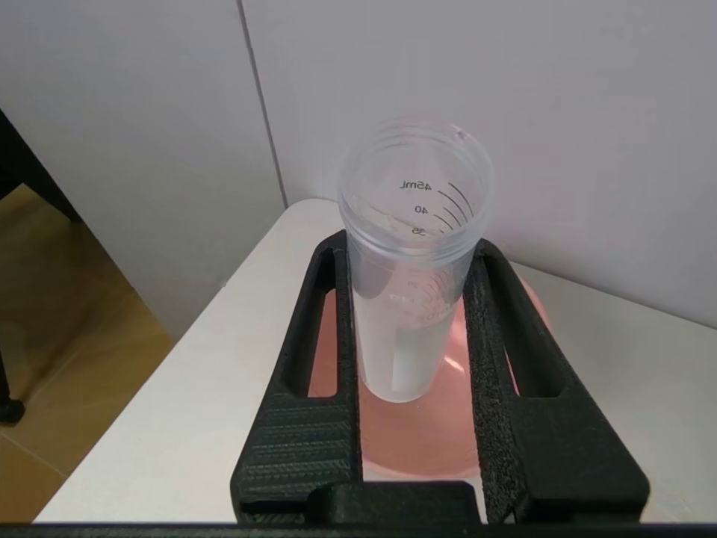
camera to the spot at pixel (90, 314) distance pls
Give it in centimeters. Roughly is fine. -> Roughly 130 cm.
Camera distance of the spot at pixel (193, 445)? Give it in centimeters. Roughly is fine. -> I'd say 32 cm.
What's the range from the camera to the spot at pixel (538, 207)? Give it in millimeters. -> 341 mm or so.
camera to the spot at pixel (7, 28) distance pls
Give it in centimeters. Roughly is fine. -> Close to 45 cm.
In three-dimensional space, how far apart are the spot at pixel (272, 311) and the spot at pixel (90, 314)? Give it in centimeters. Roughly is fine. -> Estimated: 113 cm.
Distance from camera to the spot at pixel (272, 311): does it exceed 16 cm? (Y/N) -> Y.
